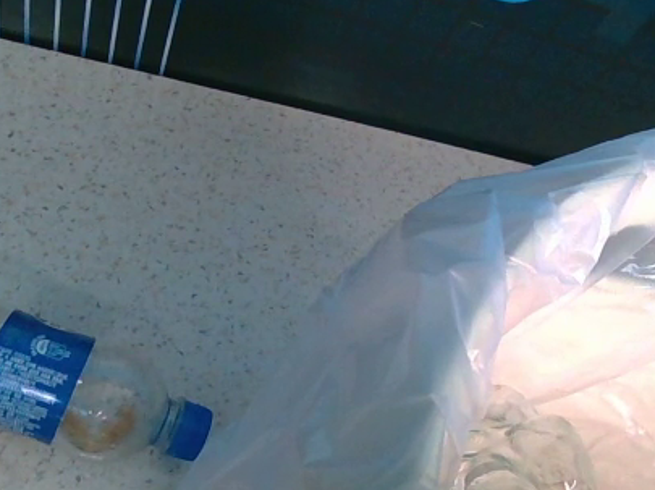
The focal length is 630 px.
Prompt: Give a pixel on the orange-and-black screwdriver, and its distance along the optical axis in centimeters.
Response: Not in this picture

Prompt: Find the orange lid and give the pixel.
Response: Not in view

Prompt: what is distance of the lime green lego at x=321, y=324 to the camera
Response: No lime green lego visible

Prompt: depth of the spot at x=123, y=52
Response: About 47.4 cm

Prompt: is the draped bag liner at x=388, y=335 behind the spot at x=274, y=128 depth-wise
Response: No

